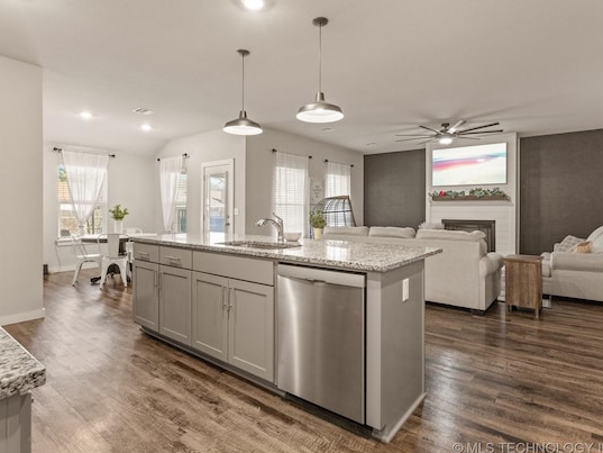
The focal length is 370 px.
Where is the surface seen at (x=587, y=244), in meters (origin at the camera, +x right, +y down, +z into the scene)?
(3.76, 0.23, 4.92)

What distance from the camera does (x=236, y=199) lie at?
661cm

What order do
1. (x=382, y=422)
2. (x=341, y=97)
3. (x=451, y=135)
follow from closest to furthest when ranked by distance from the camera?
(x=382, y=422)
(x=341, y=97)
(x=451, y=135)

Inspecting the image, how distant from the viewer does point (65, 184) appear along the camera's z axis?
7293 mm

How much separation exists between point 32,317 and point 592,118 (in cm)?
833

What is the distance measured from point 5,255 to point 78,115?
294cm

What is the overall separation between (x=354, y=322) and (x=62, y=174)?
741cm

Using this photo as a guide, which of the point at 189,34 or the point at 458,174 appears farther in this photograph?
the point at 458,174

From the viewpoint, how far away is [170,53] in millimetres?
3583

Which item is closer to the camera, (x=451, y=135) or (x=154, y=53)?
(x=154, y=53)

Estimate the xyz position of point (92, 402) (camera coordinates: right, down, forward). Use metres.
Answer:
(-1.30, 1.10, 2.32)

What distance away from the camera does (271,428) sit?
2.07m

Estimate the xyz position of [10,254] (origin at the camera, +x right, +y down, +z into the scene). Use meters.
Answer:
(-3.03, 0.29, 3.85)

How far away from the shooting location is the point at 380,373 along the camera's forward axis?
6.29 feet

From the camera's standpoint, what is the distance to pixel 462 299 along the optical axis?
4319 millimetres

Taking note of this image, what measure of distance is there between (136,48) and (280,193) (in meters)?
3.98

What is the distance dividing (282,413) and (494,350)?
6.58ft

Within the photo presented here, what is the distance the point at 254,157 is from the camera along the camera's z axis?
21.5ft

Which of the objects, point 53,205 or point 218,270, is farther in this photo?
point 53,205

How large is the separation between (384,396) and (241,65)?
339cm

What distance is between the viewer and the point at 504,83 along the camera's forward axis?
4393 mm

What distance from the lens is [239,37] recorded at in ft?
10.7

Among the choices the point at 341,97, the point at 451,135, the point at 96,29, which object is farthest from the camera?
the point at 451,135
